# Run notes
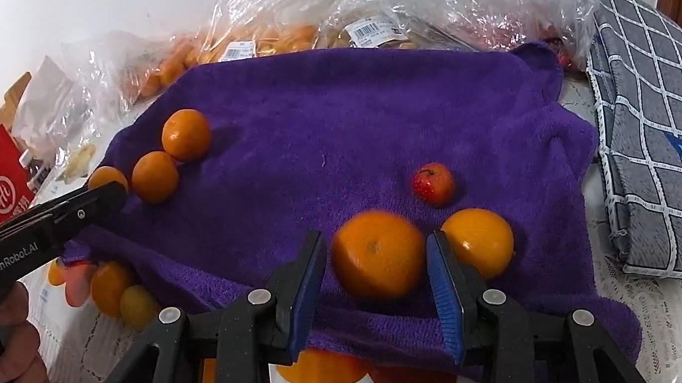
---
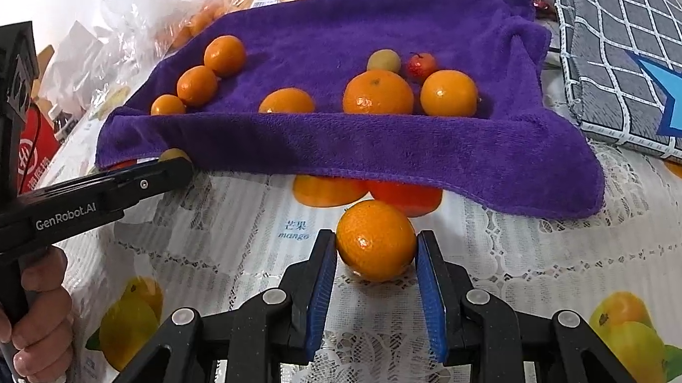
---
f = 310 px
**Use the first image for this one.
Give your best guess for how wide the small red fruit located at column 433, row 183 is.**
I'd say 24 mm.

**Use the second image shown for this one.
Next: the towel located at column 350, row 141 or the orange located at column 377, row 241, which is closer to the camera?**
The orange.

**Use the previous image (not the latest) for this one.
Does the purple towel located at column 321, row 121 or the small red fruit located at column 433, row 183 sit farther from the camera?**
The purple towel sits farther back.

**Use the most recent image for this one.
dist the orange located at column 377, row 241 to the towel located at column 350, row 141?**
About 59 mm.

